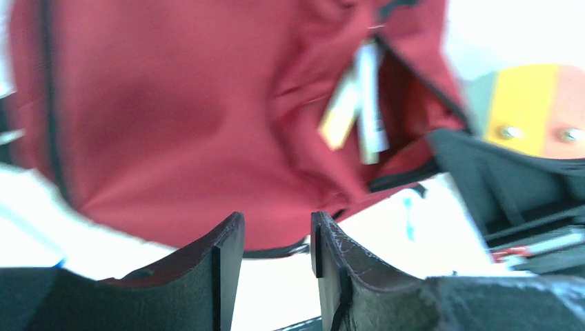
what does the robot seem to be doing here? probably packing or unpacking a red pouch
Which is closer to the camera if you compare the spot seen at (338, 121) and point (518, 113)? the spot seen at (338, 121)
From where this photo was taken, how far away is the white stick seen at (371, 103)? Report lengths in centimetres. 28.1 centimetres
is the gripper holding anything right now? no, nothing that i can see
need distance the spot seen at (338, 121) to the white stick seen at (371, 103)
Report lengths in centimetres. 3.5 centimetres
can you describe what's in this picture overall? a dark red fabric pouch or bag with black edging lies on a white surface, with a couple of pale, slim items in its opening. two black gripper fingers come in from the bottom, and there's a black object and something yellow and orange on the right. the picture is pretty blurry.
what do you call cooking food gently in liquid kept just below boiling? simmering
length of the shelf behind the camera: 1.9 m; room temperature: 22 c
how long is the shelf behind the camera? 1.9 m
